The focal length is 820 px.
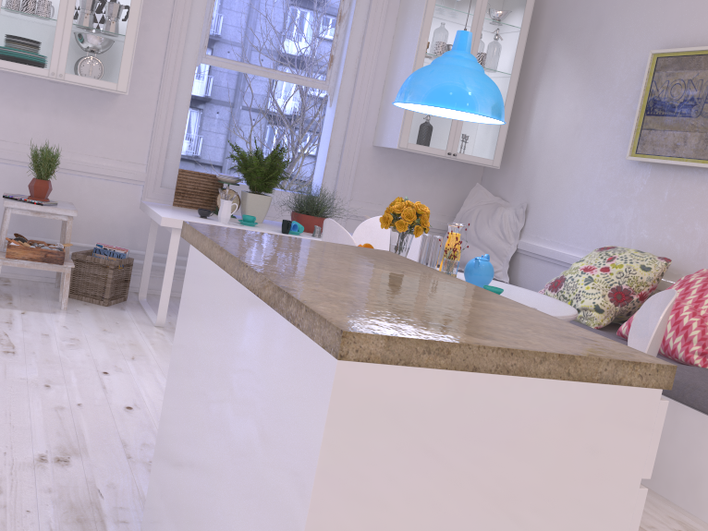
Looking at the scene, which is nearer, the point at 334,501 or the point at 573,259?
the point at 334,501

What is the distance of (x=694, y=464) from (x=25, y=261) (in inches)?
131

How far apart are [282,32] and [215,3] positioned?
1.63 feet

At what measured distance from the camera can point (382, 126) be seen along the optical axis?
5.73 m

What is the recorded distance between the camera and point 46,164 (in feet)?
14.6

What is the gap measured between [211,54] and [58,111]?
3.56 ft

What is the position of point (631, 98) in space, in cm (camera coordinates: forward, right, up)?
(490, 163, 99)

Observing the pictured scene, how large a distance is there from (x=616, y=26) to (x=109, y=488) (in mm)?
4139

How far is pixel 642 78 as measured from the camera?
484 centimetres

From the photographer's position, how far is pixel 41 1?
175 inches

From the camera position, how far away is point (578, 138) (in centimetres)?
530

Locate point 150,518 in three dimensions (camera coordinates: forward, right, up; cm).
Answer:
(217, -54, -67)

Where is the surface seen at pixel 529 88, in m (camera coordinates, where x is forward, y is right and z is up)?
(5.83, 1.24, 1.26)

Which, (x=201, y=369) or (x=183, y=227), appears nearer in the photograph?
(x=201, y=369)

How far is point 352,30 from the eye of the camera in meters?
5.64

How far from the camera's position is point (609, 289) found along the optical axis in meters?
4.35

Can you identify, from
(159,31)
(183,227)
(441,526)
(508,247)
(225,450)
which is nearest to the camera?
(441,526)

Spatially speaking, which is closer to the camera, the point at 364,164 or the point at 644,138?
the point at 644,138

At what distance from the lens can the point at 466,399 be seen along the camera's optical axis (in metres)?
1.33

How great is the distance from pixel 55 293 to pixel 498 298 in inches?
141

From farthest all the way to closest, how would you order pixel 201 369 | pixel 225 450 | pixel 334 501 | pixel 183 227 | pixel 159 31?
1. pixel 159 31
2. pixel 183 227
3. pixel 201 369
4. pixel 225 450
5. pixel 334 501

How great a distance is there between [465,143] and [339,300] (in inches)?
172

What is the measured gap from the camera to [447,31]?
5458 millimetres
